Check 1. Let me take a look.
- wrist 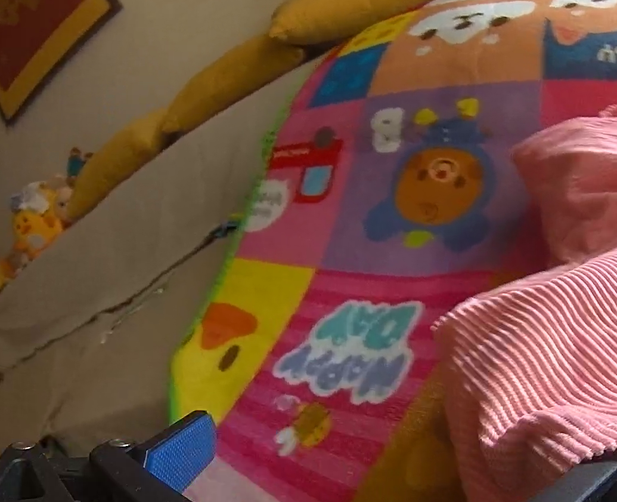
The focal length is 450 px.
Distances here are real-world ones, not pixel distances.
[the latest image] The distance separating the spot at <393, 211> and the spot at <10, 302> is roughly 67 inches.
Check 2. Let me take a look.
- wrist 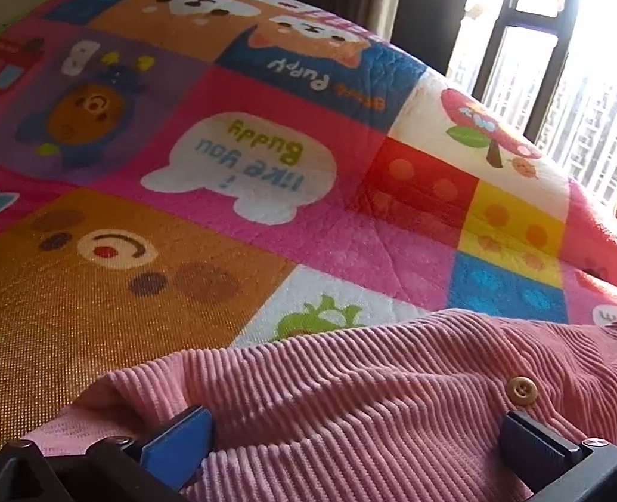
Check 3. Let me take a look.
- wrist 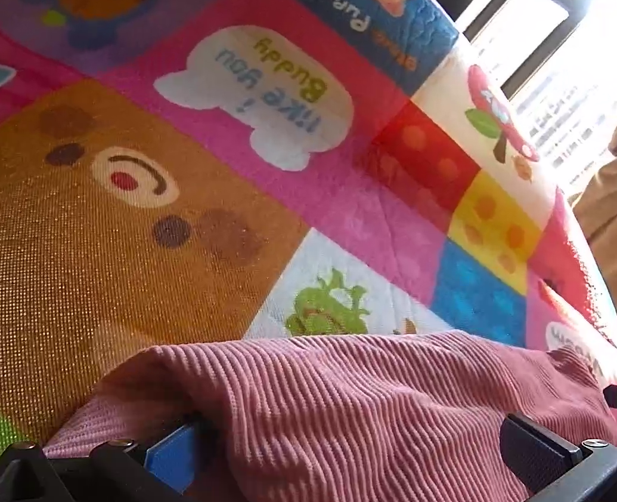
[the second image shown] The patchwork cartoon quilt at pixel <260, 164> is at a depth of 15 inches.
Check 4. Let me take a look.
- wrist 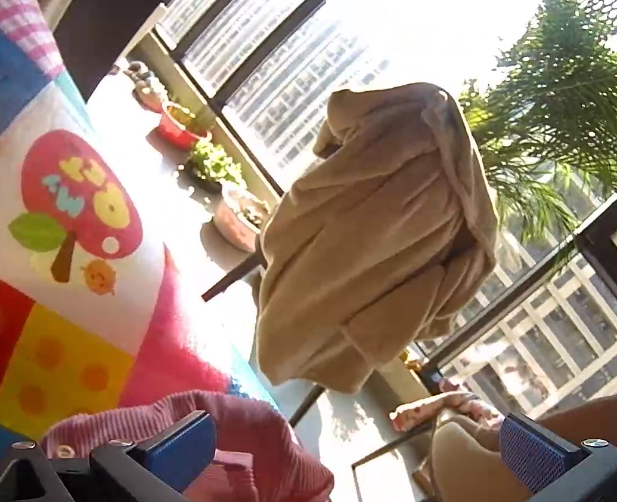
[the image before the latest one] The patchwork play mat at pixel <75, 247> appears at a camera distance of 7 inches.
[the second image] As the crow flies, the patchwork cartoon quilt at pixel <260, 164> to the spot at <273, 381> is 11 inches.
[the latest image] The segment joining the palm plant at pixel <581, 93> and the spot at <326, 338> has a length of 53 inches.
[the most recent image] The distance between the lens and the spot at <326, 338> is 39 inches.
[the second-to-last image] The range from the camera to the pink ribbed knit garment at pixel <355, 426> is 5 inches.
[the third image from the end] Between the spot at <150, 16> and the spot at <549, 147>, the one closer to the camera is the spot at <150, 16>.
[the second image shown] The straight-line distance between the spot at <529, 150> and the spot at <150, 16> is 18 inches.
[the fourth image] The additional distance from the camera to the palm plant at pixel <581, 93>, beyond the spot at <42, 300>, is 44 inches.
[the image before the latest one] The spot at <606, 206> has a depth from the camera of 32 inches.
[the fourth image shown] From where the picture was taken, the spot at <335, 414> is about 61 inches away.
